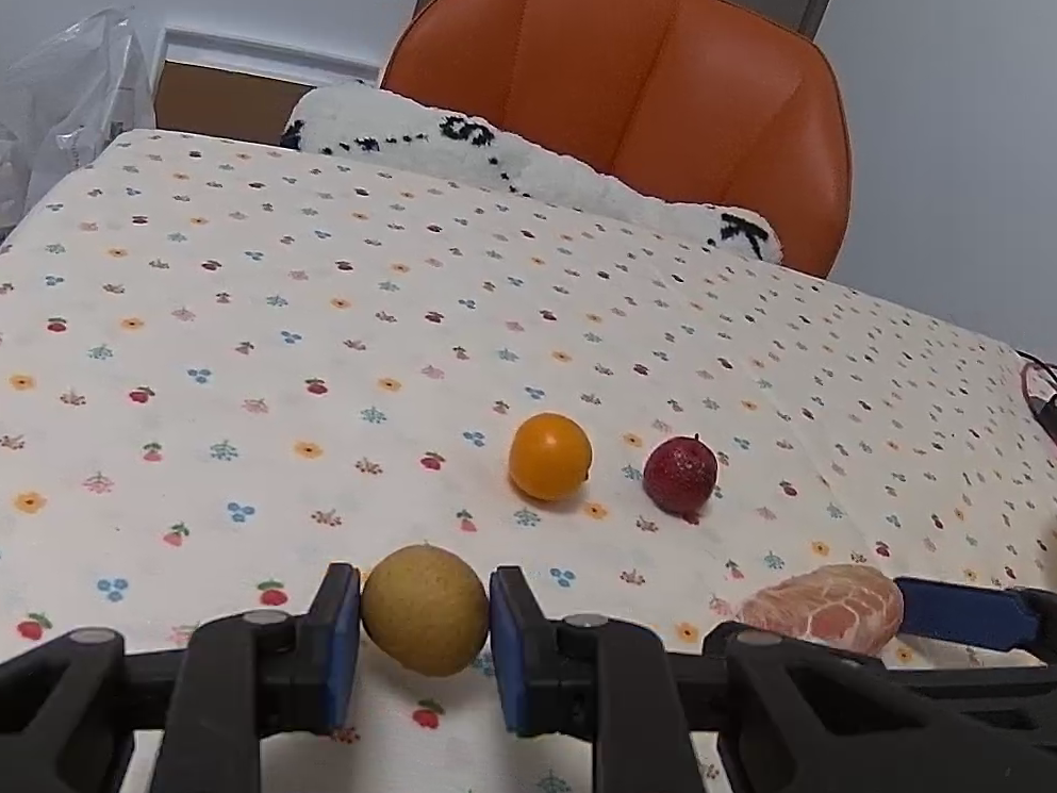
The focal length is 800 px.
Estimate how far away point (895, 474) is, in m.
0.318
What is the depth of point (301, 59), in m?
1.489
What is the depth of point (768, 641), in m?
0.099
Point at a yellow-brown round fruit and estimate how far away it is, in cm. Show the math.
Pixel: (423, 596)
Endpoints: (380, 562), (474, 656)
Size in pixels = √((474 − 380)² + (656 − 562)²) = 133 px
Actual size ≈ 2.6 cm
Depth = focal length × actual size / size in pixels = 800 × 2.6 / 133 = 15.6 cm
